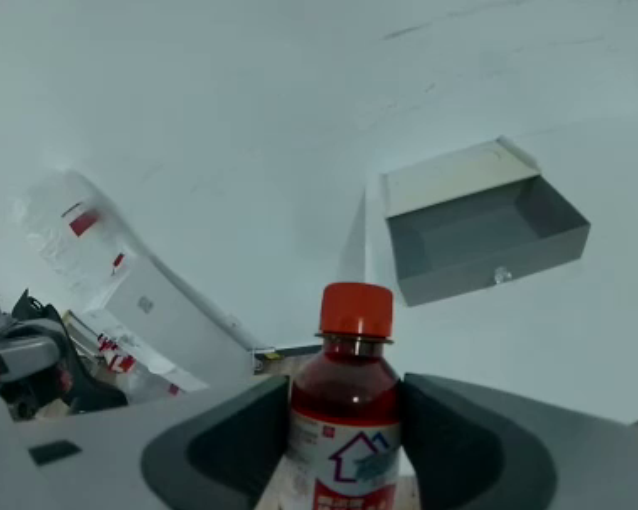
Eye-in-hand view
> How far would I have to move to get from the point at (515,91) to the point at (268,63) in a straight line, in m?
The segment joining the point at (515,91) and the point at (268,63) has a length of 0.541 m.
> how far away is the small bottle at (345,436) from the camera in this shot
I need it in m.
The small bottle at (345,436) lies at roughly 0.073 m from the camera.
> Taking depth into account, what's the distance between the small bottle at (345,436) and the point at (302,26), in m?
A straight line from the small bottle at (345,436) to the point at (302,26) would be 0.624 m long.
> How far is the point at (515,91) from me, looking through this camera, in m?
The point at (515,91) is at a depth of 0.397 m.
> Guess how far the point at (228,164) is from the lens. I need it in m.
The photo places the point at (228,164) at a depth of 0.631 m.
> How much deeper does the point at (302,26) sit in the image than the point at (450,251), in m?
Relative to the point at (450,251), the point at (302,26) is further back by 0.090 m.
